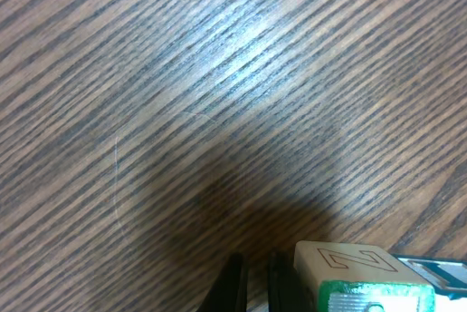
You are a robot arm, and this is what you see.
Query: Am I, at my fingertips, closer than 0.07 meters to the whitish block near x=368, y=292? (yes/no)
Result: yes
